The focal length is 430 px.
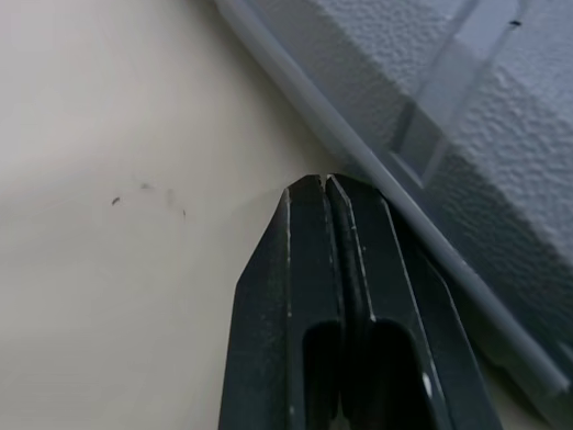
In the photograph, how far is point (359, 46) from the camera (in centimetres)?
7.3

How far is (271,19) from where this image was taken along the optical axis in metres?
0.092

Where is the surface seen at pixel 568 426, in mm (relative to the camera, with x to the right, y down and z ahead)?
(44, 33, 65)

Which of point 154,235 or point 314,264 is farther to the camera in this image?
point 154,235

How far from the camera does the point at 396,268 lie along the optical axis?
6.0 cm

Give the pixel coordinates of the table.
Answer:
[83,162]

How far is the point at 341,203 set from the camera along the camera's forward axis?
0.071m

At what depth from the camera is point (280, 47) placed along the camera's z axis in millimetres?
92

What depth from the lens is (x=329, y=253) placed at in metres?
0.063

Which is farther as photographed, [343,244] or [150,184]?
[150,184]

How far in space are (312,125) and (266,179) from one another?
0.055 ft

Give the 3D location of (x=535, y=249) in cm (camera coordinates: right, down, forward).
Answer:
(3.3, 0.5, 5.6)

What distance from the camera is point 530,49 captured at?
63 mm

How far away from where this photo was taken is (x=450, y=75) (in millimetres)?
63

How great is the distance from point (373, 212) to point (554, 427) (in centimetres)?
4.6
